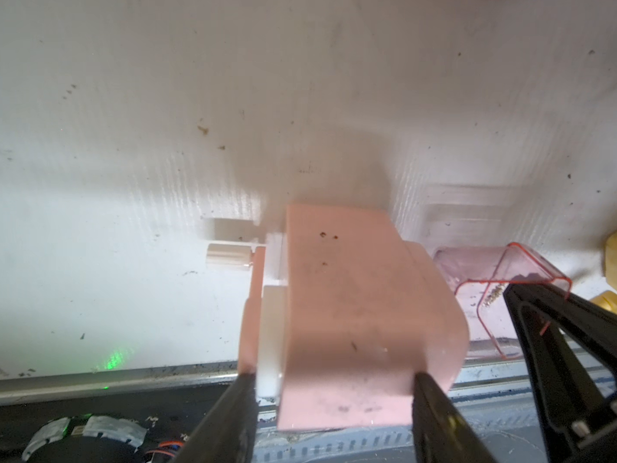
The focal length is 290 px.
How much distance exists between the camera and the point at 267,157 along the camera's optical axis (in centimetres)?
13.0

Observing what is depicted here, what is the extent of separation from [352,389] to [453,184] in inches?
4.23

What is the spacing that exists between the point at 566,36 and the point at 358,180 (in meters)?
0.104

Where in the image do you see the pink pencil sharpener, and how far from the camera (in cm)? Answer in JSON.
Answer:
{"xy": [352, 307], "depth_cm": 9.1}

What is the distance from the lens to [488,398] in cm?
25.5

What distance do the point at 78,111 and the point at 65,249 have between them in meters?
0.063

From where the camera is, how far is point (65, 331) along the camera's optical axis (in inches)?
6.75

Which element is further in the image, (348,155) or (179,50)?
(348,155)

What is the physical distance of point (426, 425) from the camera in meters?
0.079

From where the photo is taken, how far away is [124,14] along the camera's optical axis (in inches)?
3.99

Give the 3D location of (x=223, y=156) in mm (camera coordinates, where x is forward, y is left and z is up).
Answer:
(128, 36, 30)

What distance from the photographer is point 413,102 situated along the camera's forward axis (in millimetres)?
122

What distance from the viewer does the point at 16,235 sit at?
0.140 m

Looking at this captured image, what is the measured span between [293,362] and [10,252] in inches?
5.66

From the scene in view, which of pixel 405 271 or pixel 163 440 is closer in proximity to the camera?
pixel 405 271

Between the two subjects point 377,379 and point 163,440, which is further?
point 163,440

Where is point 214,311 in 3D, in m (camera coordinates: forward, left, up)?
(0.174, 0.053, -0.043)

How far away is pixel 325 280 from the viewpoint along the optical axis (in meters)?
0.099
